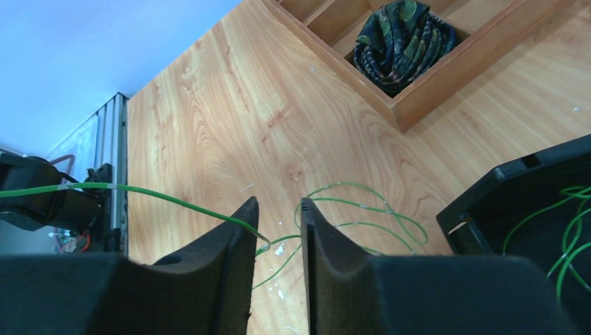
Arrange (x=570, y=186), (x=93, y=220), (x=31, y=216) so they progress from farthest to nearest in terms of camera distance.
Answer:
(x=93, y=220) > (x=31, y=216) > (x=570, y=186)

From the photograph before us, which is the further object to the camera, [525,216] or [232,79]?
[232,79]

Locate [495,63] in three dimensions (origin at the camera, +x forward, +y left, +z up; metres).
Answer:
(0.275, -0.188, 0.095)

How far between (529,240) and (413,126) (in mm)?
132

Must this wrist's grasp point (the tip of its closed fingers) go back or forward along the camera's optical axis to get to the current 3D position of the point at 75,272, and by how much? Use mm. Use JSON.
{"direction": "back", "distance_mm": 117}

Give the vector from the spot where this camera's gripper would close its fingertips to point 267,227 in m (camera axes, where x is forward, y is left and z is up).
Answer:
(0.176, 0.021, -0.048)

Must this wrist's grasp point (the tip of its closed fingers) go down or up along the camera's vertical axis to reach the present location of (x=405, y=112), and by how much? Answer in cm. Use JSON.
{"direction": "up", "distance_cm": 6.7}

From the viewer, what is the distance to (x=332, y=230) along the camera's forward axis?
0.329 ft

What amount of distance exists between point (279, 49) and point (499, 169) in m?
0.358

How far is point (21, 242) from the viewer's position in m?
0.609

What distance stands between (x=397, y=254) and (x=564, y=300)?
0.104 m

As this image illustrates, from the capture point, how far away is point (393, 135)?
29.7cm

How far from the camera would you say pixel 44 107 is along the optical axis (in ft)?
2.148

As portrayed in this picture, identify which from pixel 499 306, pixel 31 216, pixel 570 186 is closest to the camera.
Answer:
pixel 499 306

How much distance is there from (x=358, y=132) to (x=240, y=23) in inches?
13.97

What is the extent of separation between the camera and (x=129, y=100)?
0.692 metres

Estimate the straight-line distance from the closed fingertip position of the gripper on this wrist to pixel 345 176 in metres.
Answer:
0.167

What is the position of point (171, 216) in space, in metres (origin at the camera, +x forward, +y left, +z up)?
(0.412, 0.167, -0.069)

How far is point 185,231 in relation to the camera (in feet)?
1.265

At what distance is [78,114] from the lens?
2.267 ft

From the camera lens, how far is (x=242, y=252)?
9.8cm

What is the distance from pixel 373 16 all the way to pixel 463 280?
11.29 inches

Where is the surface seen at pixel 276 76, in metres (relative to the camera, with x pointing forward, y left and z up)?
(0.426, 0.023, 0.127)

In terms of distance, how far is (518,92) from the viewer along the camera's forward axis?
0.254 meters

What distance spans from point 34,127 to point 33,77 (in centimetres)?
13.7

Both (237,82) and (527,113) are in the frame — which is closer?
(527,113)

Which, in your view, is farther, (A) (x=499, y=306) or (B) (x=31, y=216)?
(B) (x=31, y=216)
